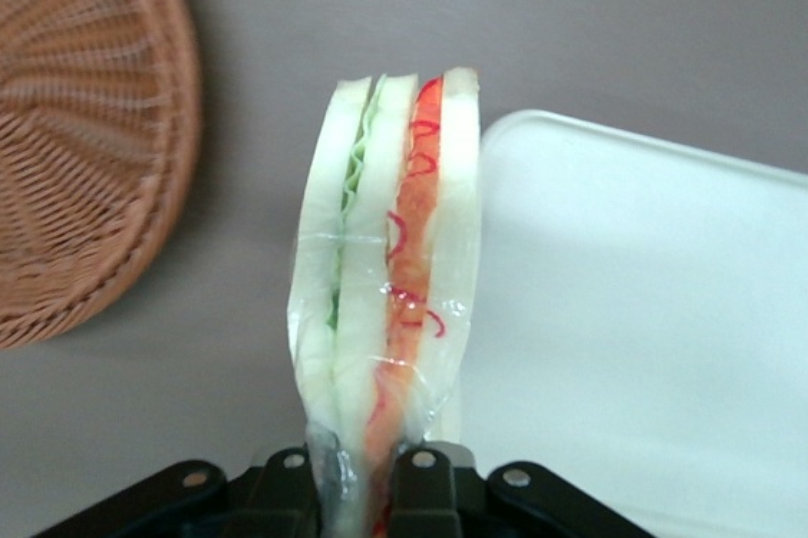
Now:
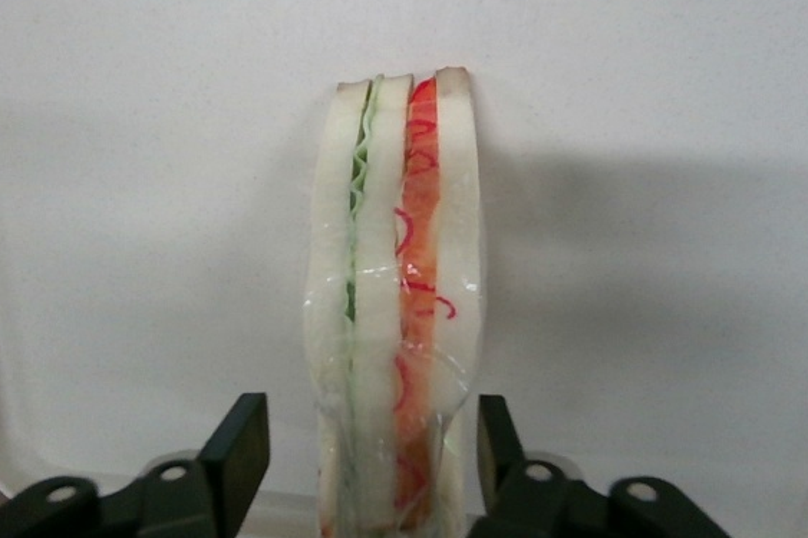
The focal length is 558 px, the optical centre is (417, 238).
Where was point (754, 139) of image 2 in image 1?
out of view
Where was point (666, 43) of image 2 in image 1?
out of view
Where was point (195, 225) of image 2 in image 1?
[594, 325]
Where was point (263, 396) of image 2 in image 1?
on the gripper
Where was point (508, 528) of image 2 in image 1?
on the gripper
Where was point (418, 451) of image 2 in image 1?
moved
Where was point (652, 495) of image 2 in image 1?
on the gripper
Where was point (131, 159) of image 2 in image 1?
[570, 281]
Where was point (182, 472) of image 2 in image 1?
on the gripper
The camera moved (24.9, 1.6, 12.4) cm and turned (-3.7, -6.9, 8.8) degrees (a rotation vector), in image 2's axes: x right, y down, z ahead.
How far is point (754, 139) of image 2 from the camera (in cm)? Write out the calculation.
In image 1: out of view, so can't triangulate
Depth ≈ 19.2 cm
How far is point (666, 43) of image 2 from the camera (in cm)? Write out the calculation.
In image 1: out of view, so can't triangulate
Depth ≈ 18.5 cm
